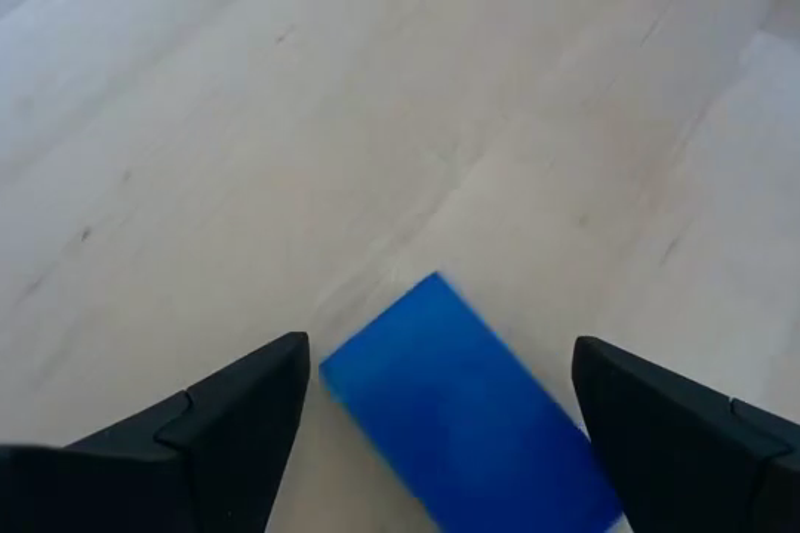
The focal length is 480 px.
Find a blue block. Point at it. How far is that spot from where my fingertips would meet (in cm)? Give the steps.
Where the fingertips would meet: pixel (438, 355), depth ≈ 11.0 cm
Blue block: pixel (483, 446), depth ≈ 9.7 cm
Forward = object depth − fingertip depth = 9.7 − 11.0 = -1.3 cm
Right of the fingertips ≈ 0.8 cm
Down from the fingertips ≈ 1.6 cm
Straight-line distance = √(forward² + right² + down²) = √((-1.3)² + 0.8² + 1.6²) = 2.2 cm
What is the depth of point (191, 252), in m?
0.12
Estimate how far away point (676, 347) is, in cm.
12.2
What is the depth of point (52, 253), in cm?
11.8
